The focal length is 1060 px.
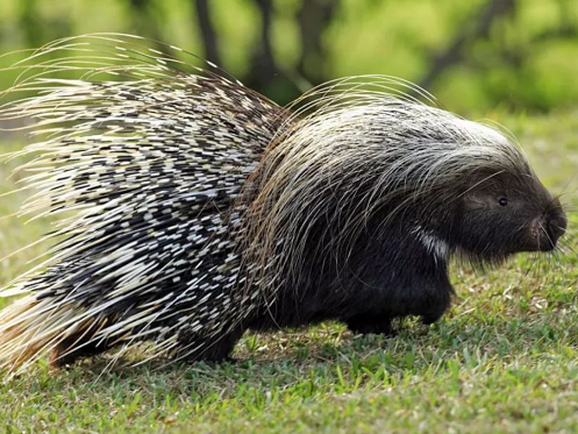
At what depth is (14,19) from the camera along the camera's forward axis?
46.0ft

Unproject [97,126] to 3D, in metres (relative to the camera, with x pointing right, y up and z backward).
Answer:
(-0.72, 0.34, -3.95)

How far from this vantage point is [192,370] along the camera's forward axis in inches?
154

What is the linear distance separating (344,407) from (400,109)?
136 cm

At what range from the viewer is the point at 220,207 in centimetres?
385

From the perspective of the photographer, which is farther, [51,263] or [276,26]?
[276,26]

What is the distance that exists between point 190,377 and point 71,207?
2.50ft

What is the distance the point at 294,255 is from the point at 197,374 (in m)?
0.57

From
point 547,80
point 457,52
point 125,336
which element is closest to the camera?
point 125,336

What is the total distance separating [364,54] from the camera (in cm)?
1419

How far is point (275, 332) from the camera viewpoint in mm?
4097

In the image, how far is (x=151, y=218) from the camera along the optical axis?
3.78 metres

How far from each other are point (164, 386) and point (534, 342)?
1355 millimetres

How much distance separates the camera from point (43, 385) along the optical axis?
160 inches

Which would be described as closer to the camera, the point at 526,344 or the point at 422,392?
the point at 422,392

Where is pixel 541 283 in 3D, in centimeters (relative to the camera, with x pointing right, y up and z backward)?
(108, -28, -454)

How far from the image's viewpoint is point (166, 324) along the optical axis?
12.5 ft

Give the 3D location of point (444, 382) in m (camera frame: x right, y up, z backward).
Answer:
(0.49, -0.52, -3.33)

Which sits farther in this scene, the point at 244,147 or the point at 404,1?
the point at 404,1

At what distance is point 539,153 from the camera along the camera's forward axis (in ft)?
24.1

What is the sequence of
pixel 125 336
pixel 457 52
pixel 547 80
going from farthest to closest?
pixel 547 80 > pixel 457 52 > pixel 125 336

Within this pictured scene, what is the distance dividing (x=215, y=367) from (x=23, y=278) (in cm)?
91

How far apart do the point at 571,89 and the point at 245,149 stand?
37.5 feet
